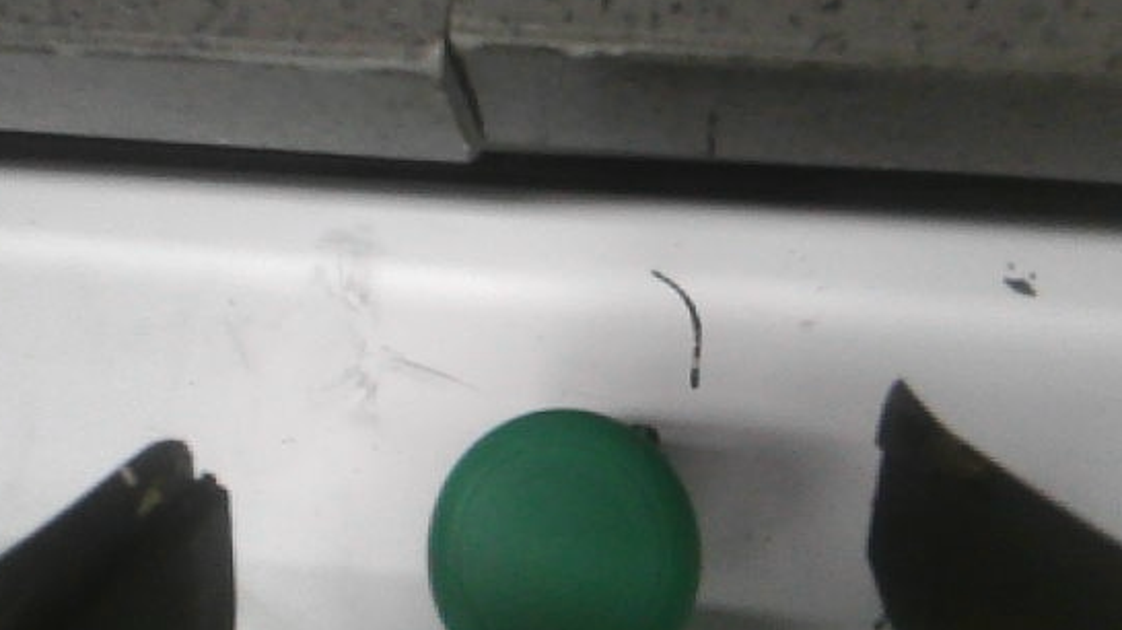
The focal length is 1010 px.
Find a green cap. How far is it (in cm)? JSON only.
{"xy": [563, 536], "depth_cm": 14.2}
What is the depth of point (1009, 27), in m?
0.137
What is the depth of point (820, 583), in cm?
20.6
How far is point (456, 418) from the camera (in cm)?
22.3
